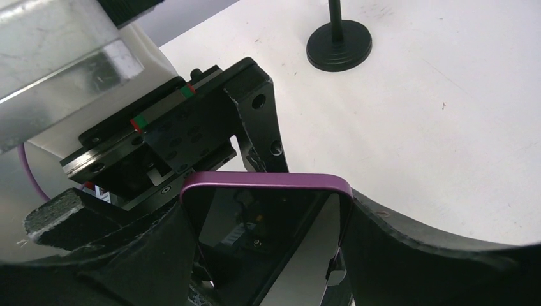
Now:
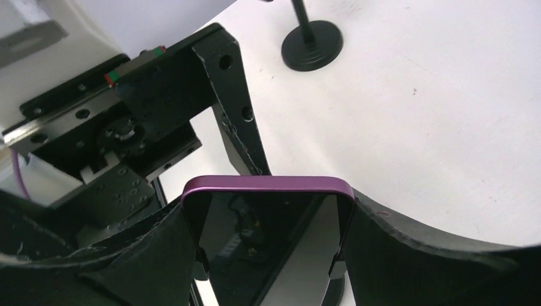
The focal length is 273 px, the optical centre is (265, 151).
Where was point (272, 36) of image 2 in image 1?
[296, 29]
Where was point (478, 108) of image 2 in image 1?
[508, 130]
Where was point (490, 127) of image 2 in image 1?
[519, 151]
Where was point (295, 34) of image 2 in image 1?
[322, 31]
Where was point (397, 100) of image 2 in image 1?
[425, 112]
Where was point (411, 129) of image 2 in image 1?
[438, 144]
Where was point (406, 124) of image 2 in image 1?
[433, 138]
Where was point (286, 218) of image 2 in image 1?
moved
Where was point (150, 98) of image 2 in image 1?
moved
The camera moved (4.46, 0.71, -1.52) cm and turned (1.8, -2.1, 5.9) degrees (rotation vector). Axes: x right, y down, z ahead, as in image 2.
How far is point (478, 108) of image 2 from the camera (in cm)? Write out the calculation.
Match in image 1: (508, 130)
Lens distortion: too large to triangulate
Depth by eye ≈ 34.6 cm
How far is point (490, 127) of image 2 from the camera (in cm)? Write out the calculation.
Match in image 1: (519, 151)
Lens distortion: too large to triangulate
Depth by eye ≈ 33.0 cm
